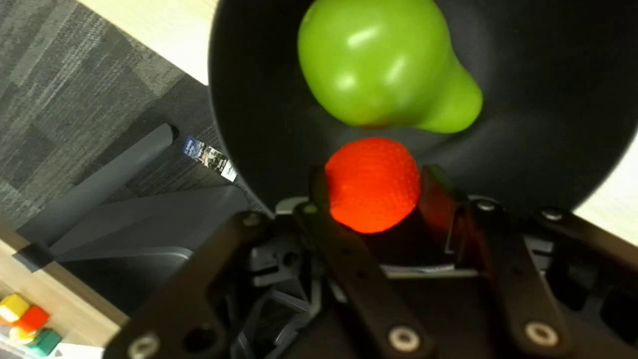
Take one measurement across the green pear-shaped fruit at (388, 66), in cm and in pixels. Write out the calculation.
Real size ≈ 7.5 cm
Edge pixels: (301, 66), (461, 66)
Apparent size = 461 - 301 = 160 px
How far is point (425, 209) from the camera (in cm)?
16.4
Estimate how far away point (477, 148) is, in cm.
20.3
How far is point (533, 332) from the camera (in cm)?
7.2
